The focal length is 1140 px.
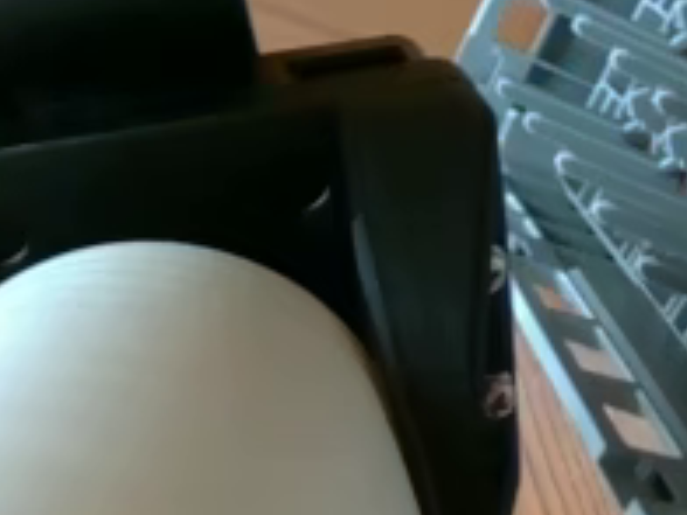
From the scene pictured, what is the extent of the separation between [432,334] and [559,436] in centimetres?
51.9

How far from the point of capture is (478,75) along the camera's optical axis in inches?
26.00

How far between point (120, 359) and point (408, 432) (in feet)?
0.130

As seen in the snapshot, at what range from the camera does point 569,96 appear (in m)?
0.639

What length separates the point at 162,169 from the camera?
0.150m

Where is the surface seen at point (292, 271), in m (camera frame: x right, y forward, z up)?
(-0.006, 0.155, -0.002)

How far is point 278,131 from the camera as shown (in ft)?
0.484

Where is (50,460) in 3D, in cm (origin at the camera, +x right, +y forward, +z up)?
(-1.9, 7.6, -1.3)

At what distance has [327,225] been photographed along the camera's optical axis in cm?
15.3

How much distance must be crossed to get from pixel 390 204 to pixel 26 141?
4.8 cm

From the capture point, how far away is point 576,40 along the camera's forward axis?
2.104 feet

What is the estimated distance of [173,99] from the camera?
15.5 cm

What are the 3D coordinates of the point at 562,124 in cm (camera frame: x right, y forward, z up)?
(11.7, 59.8, 6.9)

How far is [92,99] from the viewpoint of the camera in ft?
0.518

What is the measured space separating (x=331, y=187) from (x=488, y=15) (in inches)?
20.55

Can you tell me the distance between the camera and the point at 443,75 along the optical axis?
0.475 feet

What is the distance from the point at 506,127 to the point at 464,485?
0.519 metres
